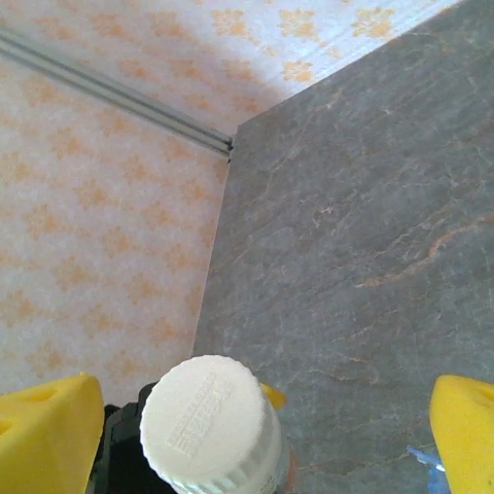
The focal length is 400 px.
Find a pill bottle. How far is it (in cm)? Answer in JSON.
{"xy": [212, 437], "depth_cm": 12.2}
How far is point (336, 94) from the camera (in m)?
0.574
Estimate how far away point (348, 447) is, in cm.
40.4
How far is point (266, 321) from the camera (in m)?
0.566
